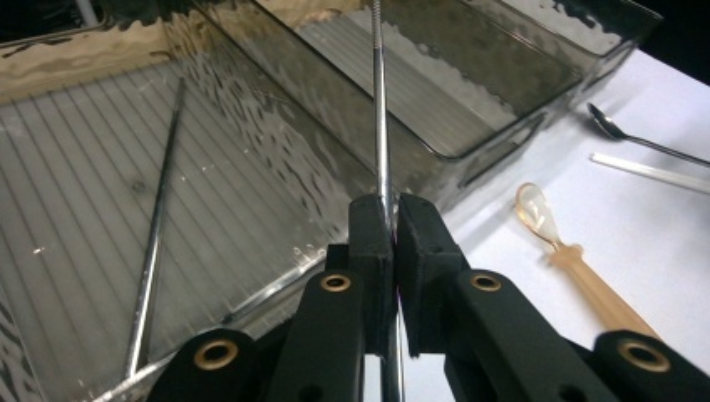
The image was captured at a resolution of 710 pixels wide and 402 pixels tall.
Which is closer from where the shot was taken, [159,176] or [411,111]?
[159,176]

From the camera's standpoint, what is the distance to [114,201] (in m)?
0.21

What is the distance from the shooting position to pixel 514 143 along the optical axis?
0.834 feet

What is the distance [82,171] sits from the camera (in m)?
0.22

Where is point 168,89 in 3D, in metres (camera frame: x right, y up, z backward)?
(-0.143, 0.085, -0.276)

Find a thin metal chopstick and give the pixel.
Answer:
(380,126)

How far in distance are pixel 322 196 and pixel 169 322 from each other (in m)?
0.10

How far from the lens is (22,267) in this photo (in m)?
0.18

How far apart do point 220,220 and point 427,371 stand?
0.14 metres

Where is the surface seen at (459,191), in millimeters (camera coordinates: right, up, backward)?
(66, 6, -230)

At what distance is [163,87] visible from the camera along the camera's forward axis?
0.28 meters

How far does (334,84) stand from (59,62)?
0.21 m

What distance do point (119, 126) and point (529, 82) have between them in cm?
29.9

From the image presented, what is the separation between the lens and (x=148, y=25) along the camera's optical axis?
10.94 inches

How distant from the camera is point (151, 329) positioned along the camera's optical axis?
0.574ft

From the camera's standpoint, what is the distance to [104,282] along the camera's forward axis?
0.607ft

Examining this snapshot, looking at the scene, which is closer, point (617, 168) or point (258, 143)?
point (258, 143)

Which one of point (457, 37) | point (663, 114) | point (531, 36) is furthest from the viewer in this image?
point (663, 114)
